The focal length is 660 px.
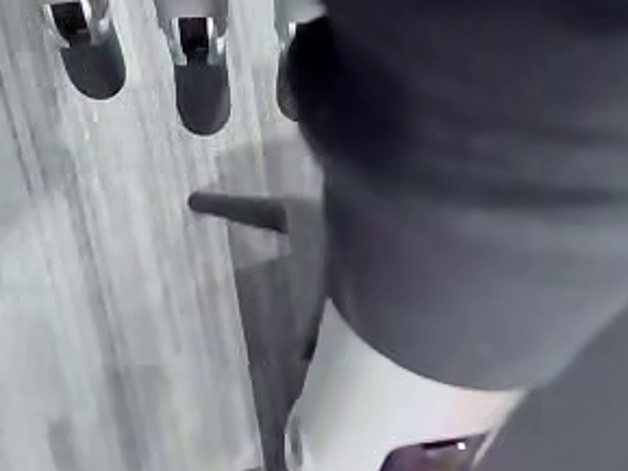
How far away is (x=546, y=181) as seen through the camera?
0.070 m

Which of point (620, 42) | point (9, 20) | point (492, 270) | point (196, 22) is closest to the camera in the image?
point (620, 42)

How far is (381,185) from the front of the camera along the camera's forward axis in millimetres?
76

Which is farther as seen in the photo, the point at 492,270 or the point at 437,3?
the point at 492,270

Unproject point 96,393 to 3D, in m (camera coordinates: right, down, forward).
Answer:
(-0.234, 0.172, 0.705)

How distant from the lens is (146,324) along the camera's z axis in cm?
72.5

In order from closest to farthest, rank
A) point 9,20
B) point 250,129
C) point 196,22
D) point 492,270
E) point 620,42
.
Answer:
point 620,42 < point 492,270 < point 196,22 < point 9,20 < point 250,129

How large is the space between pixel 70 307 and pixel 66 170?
14.1cm

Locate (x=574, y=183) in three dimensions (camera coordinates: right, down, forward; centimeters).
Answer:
(2.7, -0.5, 6.9)

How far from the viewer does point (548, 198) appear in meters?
0.071

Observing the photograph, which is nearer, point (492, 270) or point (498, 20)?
point (498, 20)

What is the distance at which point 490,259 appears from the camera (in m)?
0.079

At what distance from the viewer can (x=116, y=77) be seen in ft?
0.598

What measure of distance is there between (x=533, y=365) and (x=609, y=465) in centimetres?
31.6

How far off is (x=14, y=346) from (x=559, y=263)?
0.654 metres

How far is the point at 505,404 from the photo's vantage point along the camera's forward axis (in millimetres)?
110

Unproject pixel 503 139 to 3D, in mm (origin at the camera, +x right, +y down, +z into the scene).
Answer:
(19, -10, 67)

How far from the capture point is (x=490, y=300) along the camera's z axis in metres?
0.085

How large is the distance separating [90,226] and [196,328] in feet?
0.601

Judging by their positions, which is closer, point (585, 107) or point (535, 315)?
point (585, 107)

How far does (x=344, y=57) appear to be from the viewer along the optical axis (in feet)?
0.235

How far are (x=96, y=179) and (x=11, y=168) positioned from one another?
0.083 m

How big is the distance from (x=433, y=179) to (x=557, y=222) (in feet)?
0.047
